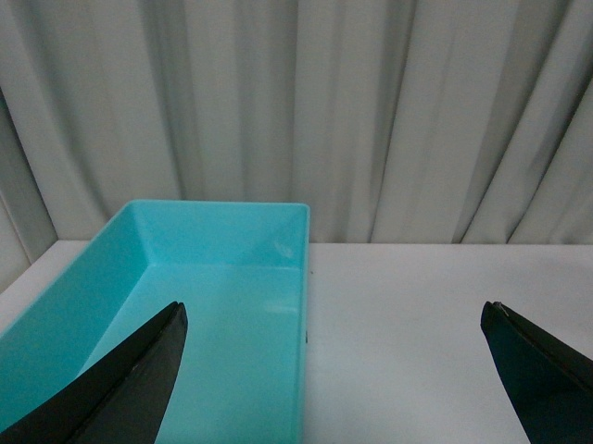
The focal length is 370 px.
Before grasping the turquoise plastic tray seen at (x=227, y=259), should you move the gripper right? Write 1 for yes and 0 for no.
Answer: 0
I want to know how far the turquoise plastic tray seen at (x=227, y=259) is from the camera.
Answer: 52.7cm
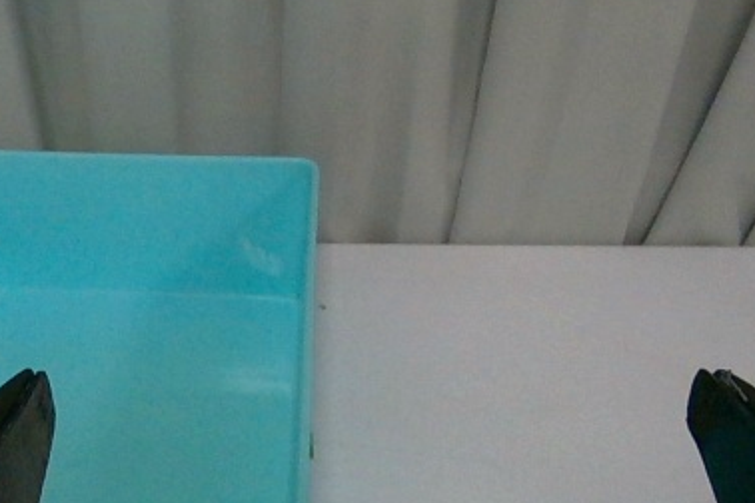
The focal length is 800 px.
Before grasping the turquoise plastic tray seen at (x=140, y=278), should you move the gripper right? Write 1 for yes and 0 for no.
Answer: 0
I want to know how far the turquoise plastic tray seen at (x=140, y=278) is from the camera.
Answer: 52.8cm
